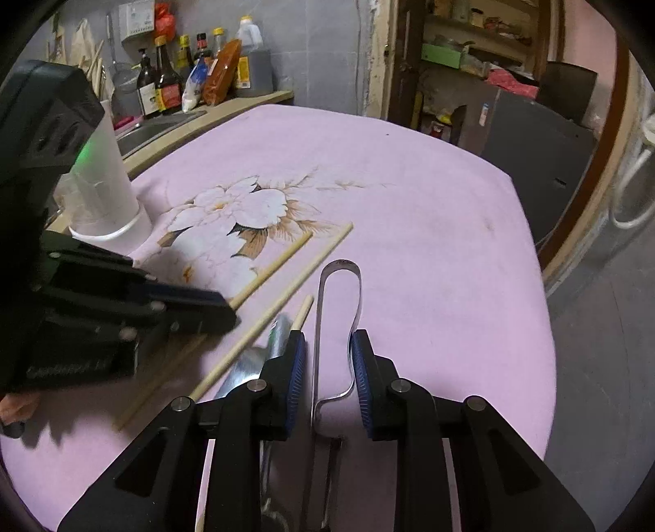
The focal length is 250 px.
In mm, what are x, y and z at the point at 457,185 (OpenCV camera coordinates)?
(142, -94, 232)

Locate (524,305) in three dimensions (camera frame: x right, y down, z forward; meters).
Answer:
(0.141, 0.023, 0.136)

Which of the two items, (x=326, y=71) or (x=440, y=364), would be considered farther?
(x=326, y=71)

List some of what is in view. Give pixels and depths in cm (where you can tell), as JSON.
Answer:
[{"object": "short chopstick", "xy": [302, 313], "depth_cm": 13.9}, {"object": "spoon", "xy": [262, 352], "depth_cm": 12.5}, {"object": "translucent plastic cup", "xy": [102, 192]}]

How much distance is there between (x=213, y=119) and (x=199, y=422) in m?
0.53

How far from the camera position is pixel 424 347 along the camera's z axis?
12.4 cm

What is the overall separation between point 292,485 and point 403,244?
6.40 inches

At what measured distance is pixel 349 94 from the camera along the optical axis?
52.5cm

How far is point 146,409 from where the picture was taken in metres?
0.10

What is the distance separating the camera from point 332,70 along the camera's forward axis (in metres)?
0.49

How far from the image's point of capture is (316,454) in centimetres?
9.1

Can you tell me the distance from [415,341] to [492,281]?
0.264ft

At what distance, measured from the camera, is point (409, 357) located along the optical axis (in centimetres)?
12.1

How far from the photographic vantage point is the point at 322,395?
11.0cm

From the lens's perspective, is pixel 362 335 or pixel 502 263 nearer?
pixel 362 335

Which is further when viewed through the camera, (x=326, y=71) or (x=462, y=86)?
(x=462, y=86)

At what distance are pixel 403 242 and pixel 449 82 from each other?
5.952ft

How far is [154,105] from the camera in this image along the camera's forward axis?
1.684 ft
